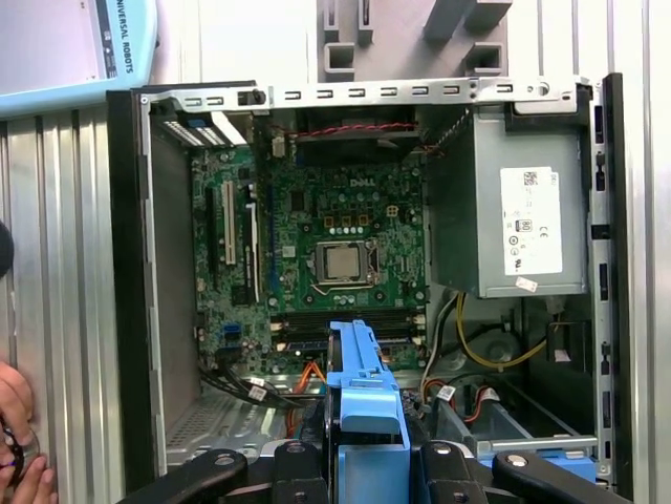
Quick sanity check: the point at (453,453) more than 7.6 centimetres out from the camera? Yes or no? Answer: Yes.
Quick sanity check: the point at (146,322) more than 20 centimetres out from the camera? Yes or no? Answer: Yes.
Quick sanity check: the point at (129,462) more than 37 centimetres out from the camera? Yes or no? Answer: No.
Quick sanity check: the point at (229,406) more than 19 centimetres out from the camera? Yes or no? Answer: Yes.
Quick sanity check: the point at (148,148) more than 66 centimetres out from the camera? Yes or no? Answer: No.
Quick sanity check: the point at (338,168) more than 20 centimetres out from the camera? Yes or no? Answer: Yes.
